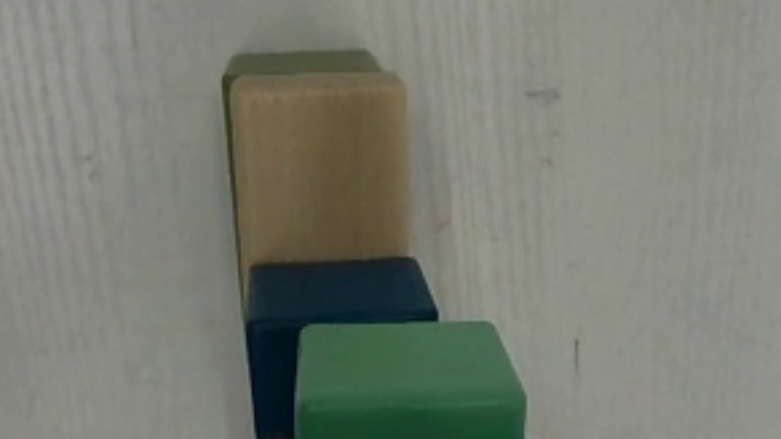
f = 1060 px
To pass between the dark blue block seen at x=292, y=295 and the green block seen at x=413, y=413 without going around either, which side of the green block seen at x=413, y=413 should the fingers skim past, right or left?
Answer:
Left.
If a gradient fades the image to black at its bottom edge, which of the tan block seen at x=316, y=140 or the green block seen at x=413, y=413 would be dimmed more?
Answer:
The green block.
